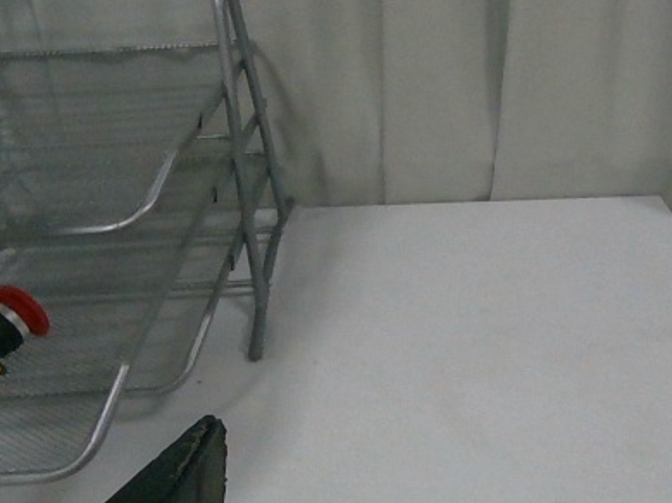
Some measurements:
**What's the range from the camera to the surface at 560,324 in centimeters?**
55.5 cm

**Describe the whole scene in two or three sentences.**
A silver-grey wire-mesh rack with several tiers stands on the left of a plain white surface, with a pale, pleated curtain-like backdrop behind it. A red and black object is partly visible on the rack at the left edge. A dark gripper finger pokes in from the bottom, and the right side of the surface is empty.

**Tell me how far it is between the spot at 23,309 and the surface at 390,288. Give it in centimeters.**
30.8 cm

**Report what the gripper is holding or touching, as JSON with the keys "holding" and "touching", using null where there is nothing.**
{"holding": null, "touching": null}

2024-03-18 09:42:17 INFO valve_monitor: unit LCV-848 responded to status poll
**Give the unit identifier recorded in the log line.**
LCV-848

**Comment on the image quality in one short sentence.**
The image is somewhat dim, soft and grainy.

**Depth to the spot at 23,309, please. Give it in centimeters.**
42.1 cm

